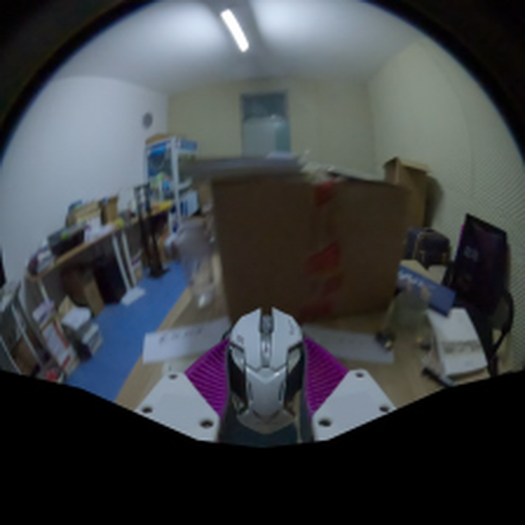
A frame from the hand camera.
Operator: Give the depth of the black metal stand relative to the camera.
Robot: 215.8 cm.
